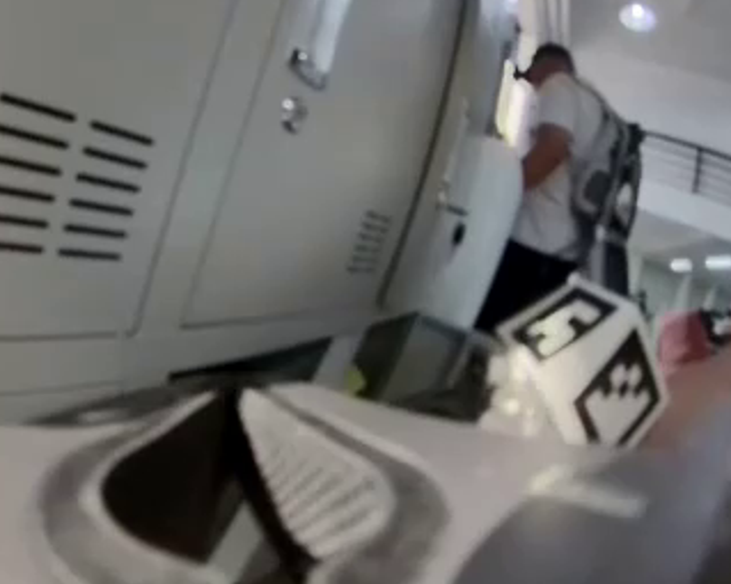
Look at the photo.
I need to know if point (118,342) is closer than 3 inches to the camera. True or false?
False.

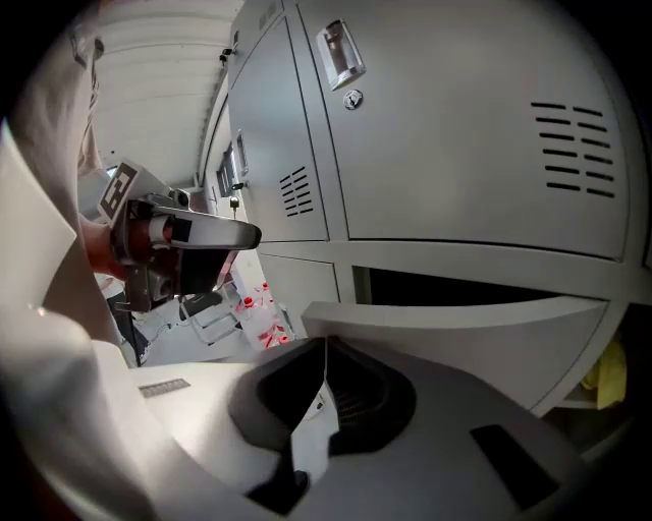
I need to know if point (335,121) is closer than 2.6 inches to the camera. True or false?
False.

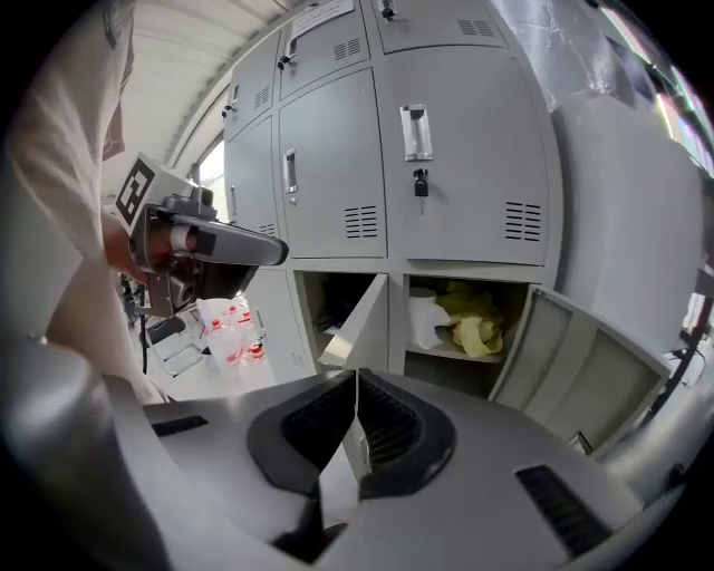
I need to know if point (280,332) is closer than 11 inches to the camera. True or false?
False.

